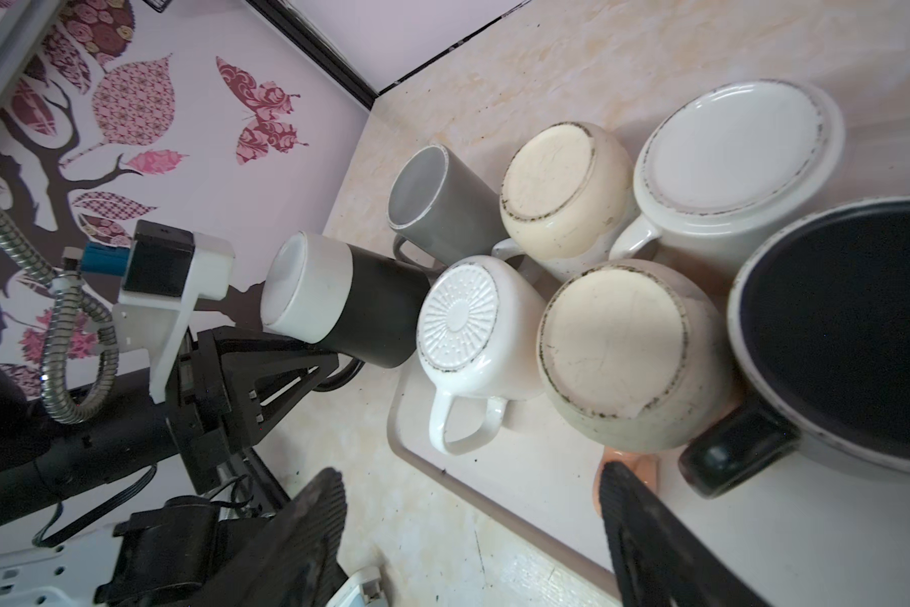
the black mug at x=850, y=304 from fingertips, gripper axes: 122 mm right, 35 mm up and 31 mm forward
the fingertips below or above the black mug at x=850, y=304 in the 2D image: below
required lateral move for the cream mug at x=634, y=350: right
